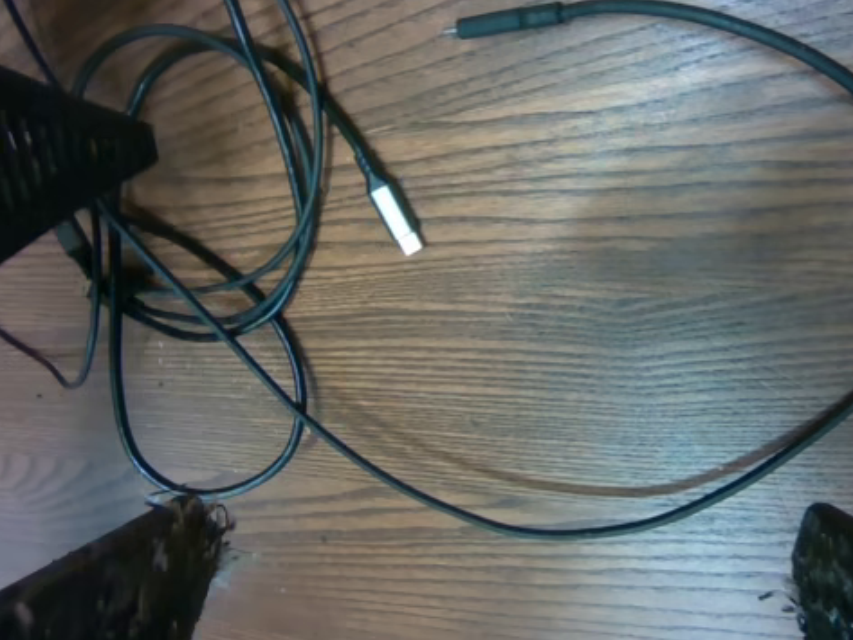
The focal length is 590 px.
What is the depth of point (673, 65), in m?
0.18
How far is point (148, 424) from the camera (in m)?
0.34
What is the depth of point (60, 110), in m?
0.18
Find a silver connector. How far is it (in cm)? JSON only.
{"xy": [385, 201], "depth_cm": 22.6}
